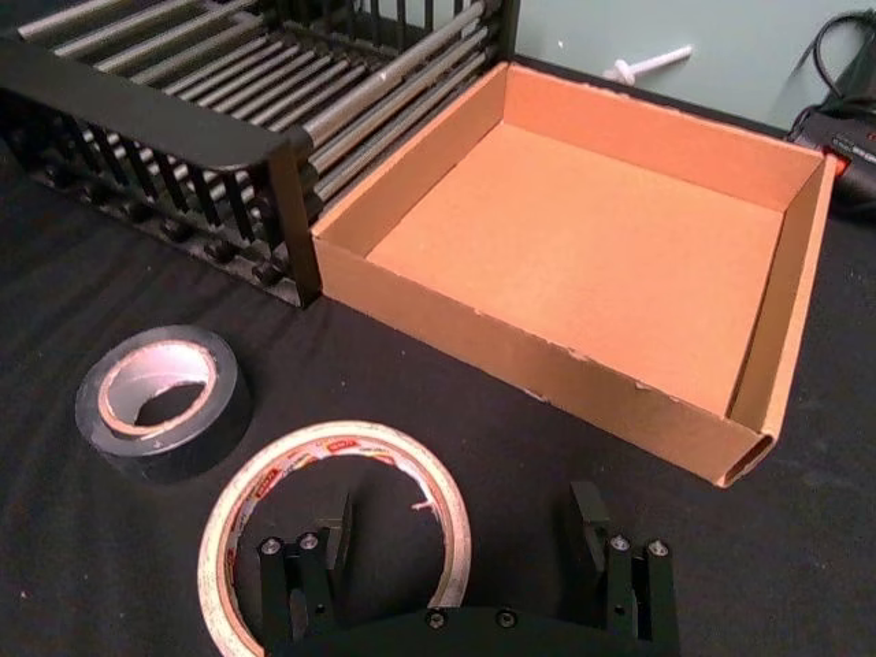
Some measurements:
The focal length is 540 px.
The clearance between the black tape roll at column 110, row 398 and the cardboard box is 5.5 centimeters.
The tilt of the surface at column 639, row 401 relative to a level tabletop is 88°.
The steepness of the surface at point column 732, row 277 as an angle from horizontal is 1°.
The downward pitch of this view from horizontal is 50°.
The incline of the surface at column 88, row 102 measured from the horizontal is 3°.
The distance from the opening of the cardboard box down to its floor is 3.9 centimeters.
